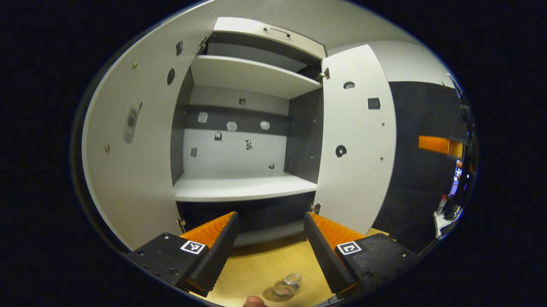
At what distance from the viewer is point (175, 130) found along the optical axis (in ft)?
1.047

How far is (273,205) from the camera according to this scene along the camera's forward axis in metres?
0.578

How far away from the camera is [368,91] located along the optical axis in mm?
275

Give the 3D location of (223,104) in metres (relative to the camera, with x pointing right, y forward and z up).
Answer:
(-0.213, 0.521, 0.249)

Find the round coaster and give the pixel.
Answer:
[270,294]

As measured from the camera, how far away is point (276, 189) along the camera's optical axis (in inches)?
15.43

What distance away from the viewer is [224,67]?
13.25 inches

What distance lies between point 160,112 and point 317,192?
0.484 metres

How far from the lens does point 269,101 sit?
0.606 metres

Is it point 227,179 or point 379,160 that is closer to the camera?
point 379,160

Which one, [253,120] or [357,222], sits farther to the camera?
[253,120]

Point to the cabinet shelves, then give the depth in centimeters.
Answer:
(239, 187), 39.0 centimeters

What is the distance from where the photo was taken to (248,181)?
0.460 metres

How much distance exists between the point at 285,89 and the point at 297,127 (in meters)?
0.202

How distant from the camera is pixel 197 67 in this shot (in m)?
0.307

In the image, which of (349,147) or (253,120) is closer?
(349,147)

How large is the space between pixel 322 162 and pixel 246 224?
365mm

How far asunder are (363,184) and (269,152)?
0.440 m

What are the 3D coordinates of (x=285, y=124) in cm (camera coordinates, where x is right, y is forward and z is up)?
(6.3, 65.5, 17.2)
